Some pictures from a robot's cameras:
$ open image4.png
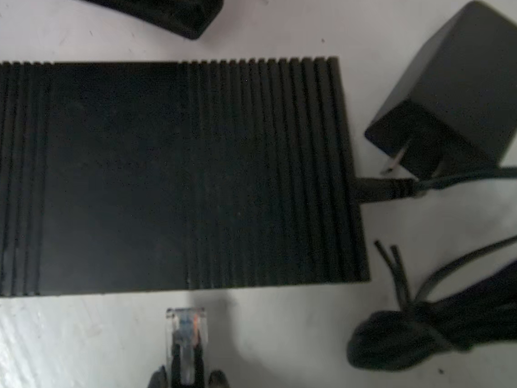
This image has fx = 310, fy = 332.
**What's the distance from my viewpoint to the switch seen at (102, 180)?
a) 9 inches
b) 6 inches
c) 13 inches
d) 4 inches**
d

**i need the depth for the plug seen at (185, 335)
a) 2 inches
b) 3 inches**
b

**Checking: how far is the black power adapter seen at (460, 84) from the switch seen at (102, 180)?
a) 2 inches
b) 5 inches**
b

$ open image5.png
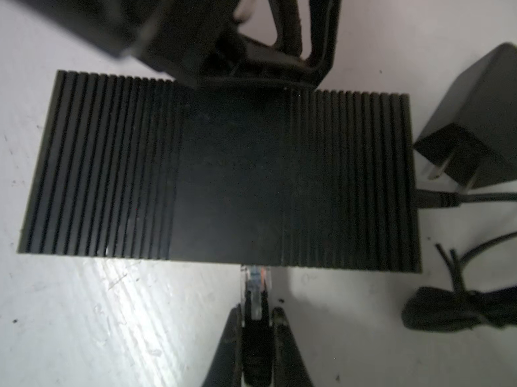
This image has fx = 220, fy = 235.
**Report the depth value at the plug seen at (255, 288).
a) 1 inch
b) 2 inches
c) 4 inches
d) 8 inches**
c

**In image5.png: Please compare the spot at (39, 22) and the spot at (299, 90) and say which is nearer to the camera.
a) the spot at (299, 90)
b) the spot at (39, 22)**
a

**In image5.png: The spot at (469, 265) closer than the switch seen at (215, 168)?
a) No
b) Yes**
a

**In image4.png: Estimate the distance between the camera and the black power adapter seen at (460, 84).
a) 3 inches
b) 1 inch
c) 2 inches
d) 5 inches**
d

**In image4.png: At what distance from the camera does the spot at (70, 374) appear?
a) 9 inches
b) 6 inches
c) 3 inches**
c

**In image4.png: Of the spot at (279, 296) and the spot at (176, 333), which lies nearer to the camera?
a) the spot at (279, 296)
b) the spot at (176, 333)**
b

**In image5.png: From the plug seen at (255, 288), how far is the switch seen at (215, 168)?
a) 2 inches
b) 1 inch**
a

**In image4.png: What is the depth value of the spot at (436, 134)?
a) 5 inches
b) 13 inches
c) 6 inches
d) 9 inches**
a

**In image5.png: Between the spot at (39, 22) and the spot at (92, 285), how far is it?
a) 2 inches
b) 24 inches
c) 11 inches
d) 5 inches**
d

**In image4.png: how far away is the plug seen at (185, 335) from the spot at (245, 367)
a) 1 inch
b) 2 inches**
a

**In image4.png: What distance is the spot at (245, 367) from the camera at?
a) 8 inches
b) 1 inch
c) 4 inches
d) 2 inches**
c

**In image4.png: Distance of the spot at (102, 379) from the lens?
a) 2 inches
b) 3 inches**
b

